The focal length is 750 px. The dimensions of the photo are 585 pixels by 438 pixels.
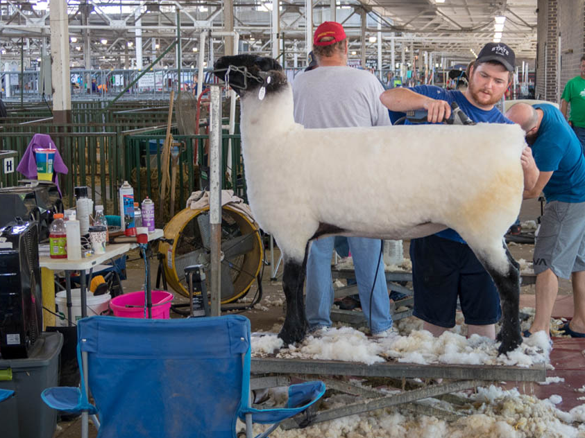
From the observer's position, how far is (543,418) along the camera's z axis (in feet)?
12.4

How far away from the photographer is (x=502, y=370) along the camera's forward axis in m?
3.40

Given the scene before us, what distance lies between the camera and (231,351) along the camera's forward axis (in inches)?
107

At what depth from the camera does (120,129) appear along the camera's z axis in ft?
30.3

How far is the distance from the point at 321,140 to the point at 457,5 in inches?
957

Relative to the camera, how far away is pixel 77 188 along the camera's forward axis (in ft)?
16.4

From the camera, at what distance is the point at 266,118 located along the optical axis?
3.38 metres

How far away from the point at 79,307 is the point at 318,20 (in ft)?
81.5

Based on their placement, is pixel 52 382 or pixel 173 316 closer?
pixel 52 382

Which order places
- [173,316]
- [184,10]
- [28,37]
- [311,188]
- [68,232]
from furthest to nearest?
1. [28,37]
2. [184,10]
3. [173,316]
4. [68,232]
5. [311,188]

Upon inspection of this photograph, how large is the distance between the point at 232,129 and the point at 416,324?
408 centimetres

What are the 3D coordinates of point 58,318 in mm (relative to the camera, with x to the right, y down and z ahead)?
(-1582, 674, 5082)

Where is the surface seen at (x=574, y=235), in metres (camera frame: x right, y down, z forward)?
(1.86, 0.11, 4.93)

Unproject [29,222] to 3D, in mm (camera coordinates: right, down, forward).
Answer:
(-1391, 16, 3973)

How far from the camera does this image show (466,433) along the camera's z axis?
3648 mm

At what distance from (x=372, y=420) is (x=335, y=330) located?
19.6 inches

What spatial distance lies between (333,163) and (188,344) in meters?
1.07

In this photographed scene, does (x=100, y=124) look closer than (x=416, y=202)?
No

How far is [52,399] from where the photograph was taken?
2.71 metres

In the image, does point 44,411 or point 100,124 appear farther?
point 100,124

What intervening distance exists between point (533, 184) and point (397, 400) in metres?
1.23

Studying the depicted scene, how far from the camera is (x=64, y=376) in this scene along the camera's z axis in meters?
4.42

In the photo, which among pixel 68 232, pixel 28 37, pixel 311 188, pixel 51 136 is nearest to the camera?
pixel 311 188
